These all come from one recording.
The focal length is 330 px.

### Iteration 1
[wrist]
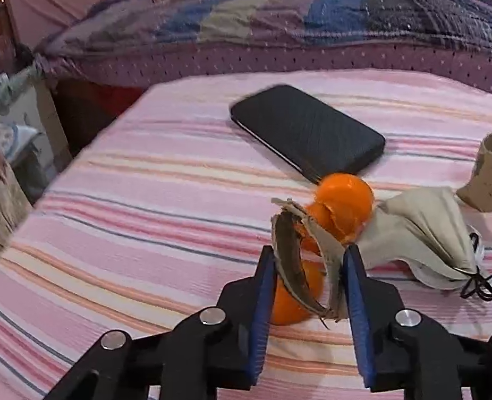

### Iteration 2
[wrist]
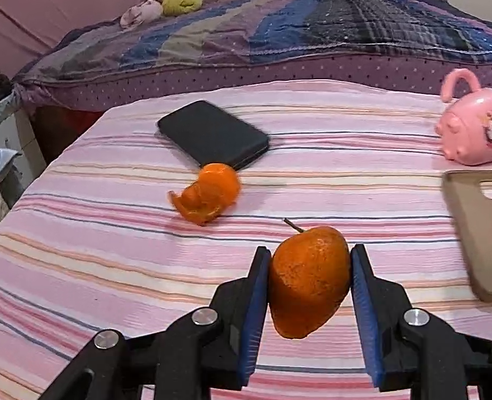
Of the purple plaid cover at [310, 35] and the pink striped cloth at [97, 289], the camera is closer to the pink striped cloth.
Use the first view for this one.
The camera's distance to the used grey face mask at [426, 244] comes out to 6.8 in.
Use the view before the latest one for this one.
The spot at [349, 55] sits 28.4 in from the camera.
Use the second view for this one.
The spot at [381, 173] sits 11.7 in from the camera.
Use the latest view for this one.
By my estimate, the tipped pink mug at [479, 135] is 9.9 in from the camera.
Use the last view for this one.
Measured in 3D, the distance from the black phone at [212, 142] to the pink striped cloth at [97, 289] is 7.9 in.
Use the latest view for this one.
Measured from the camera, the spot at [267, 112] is 16.1 in away.
